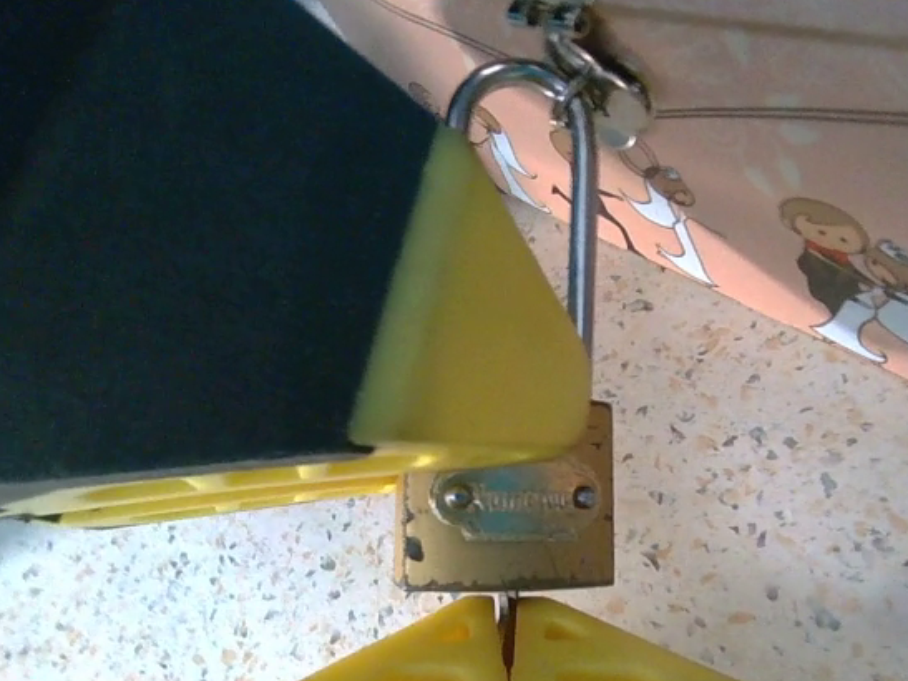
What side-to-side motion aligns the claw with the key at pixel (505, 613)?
Left: 0.1 centimeters

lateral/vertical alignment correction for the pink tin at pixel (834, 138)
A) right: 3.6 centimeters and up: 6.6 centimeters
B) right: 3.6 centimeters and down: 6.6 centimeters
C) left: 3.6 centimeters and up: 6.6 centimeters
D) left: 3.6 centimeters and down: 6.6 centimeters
A)

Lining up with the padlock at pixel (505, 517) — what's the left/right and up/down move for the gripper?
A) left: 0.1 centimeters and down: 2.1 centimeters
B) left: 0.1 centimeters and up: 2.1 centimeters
B)

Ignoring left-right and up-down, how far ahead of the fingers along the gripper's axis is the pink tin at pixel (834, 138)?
1.1 centimeters

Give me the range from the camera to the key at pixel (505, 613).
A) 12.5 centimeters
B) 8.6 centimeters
B)

